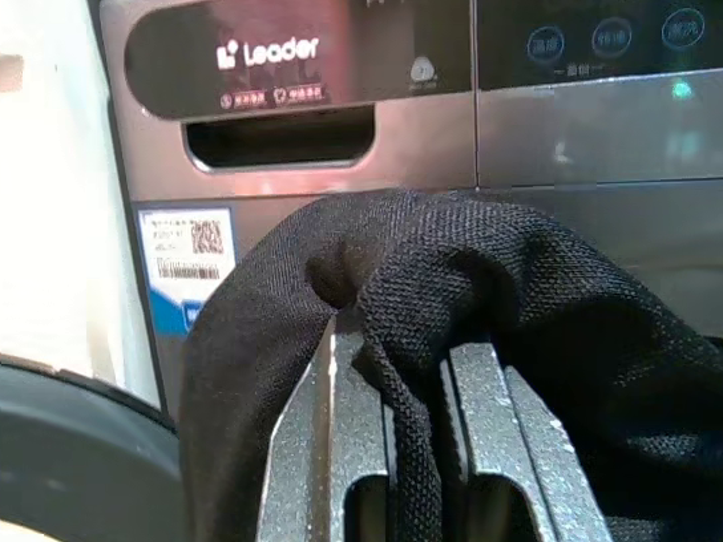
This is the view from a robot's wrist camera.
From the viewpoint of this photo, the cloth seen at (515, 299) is ninety-one millimetres away.
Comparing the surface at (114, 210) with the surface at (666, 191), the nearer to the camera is the surface at (666, 191).
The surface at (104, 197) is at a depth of two hundred eighty-one millimetres.
